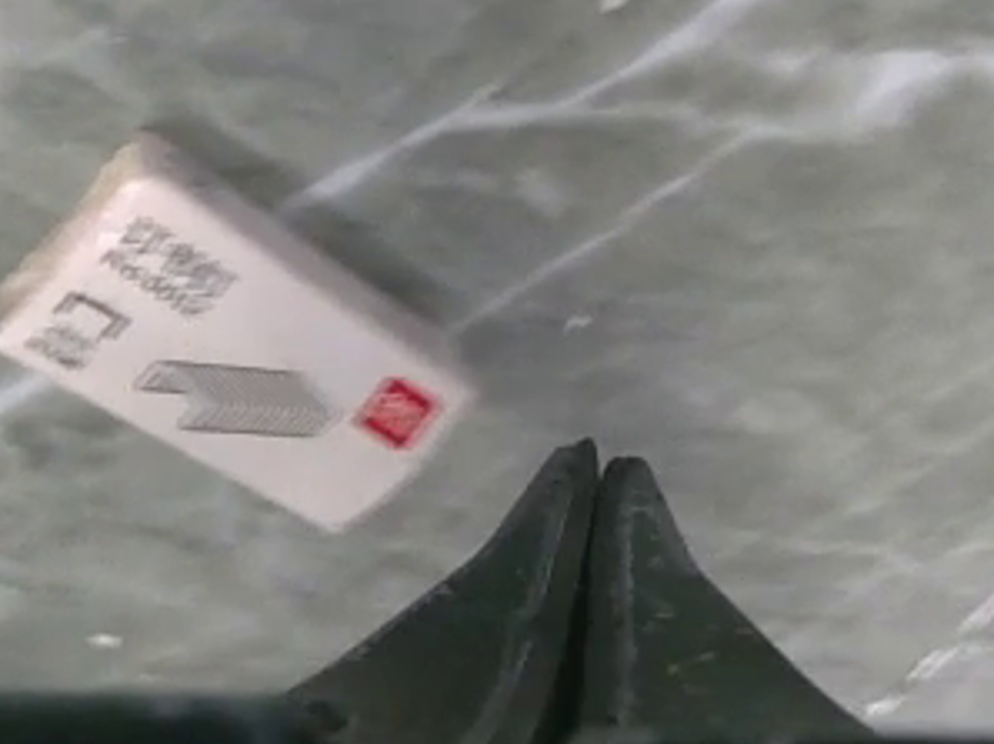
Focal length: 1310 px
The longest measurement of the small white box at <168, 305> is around 57 mm.
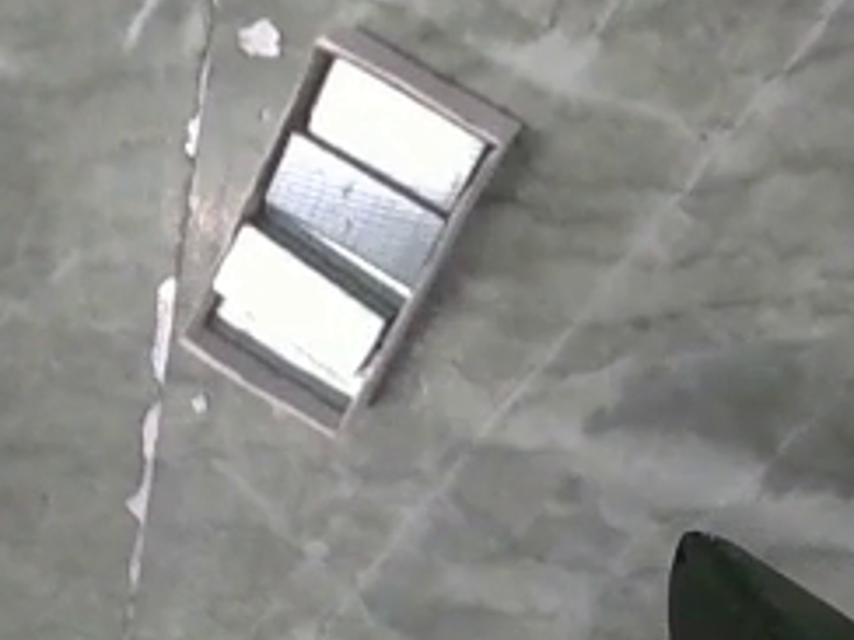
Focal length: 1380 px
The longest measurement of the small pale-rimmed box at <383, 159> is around 57 mm.
